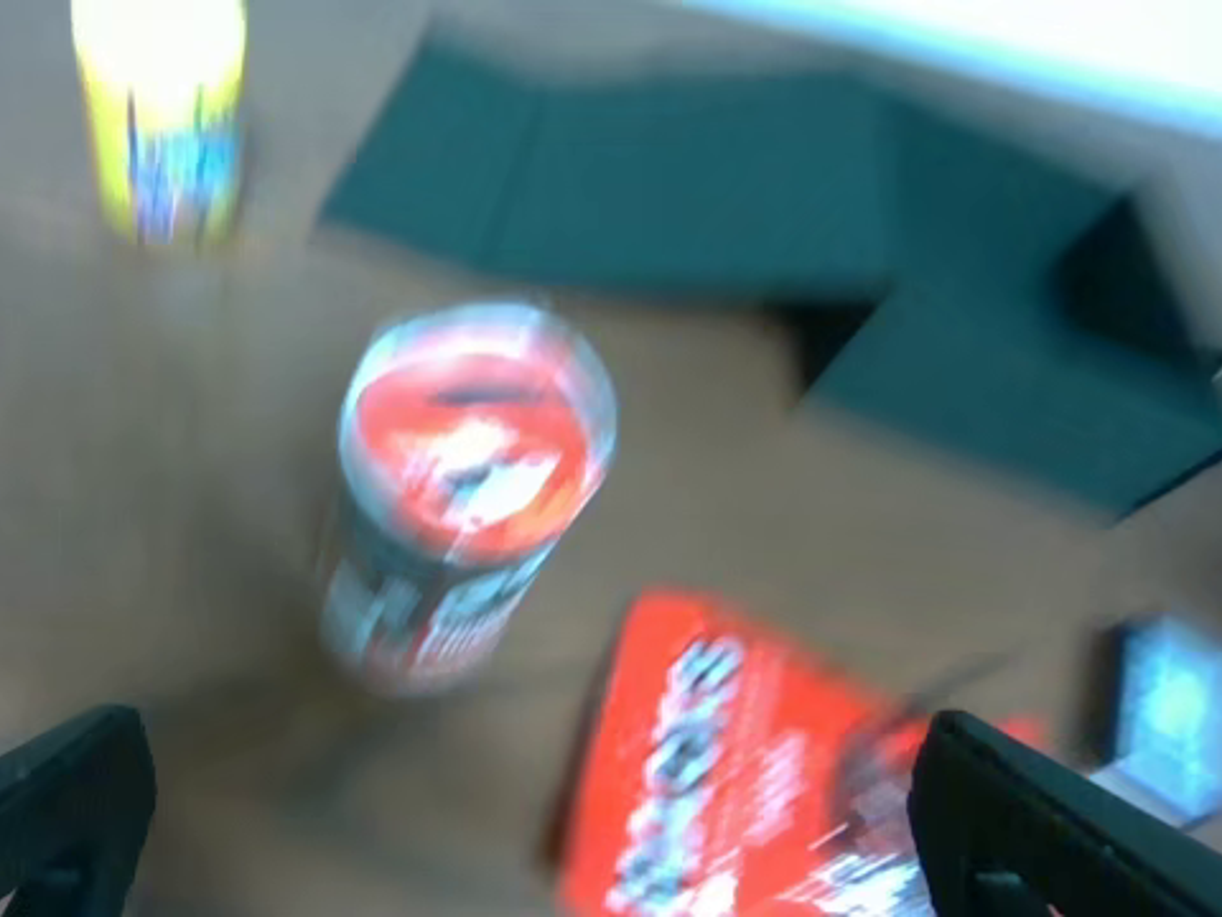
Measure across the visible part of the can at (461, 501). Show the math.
True size ~ 6.0 cm
Edges: (339, 422), (546, 556)
Apparent size = sqrt((546 - 339)**2 + (556 - 422)**2) = 247 px
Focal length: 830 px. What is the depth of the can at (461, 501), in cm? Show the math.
Distance from the camera = focal length * true size / apparent size = 830 * 6.0 / 247 = 20.2 cm
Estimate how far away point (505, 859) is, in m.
0.249
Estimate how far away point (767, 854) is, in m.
0.245
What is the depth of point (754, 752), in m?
0.263
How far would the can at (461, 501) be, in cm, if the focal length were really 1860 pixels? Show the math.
Distance from the camera = focal length * true size / apparent size = 1860 * 6.0 / 247 = 45.2 cm
